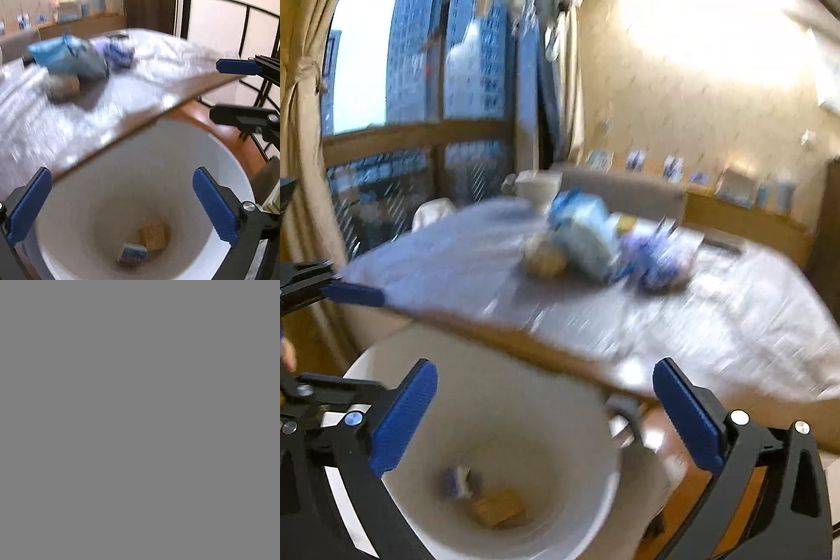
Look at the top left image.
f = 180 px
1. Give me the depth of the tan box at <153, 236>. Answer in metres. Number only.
0.349
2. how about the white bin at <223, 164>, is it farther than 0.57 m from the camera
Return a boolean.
False
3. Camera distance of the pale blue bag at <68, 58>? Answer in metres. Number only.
0.202
